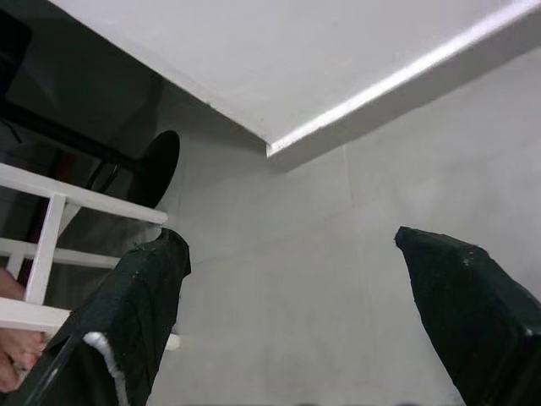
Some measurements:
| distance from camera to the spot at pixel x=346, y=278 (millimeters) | 671 |
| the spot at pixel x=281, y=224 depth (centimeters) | 85.0 |
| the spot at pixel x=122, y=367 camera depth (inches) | 2.5 |
